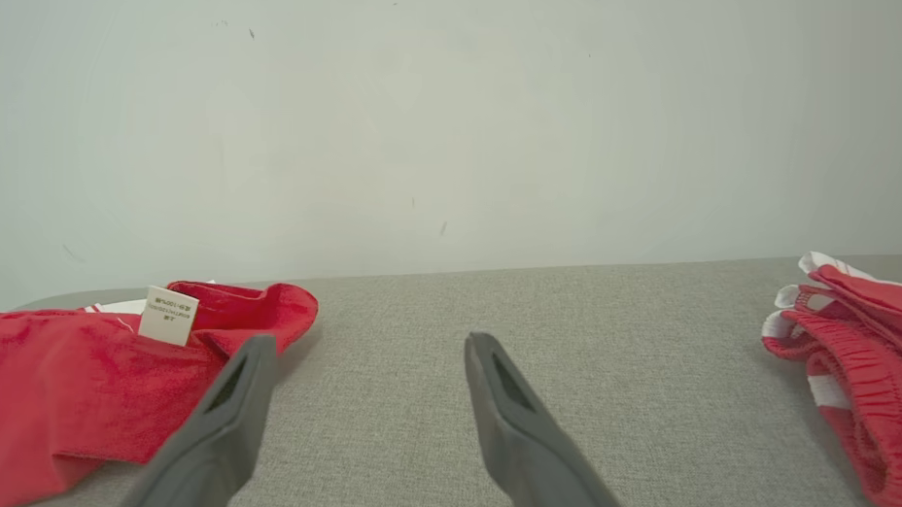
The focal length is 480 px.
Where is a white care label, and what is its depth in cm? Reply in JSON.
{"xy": [171, 309], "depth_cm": 26.7}
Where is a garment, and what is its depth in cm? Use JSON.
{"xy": [32, 393], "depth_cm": 28.1}
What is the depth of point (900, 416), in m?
0.17
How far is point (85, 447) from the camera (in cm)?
24.7
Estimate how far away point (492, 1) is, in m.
0.45
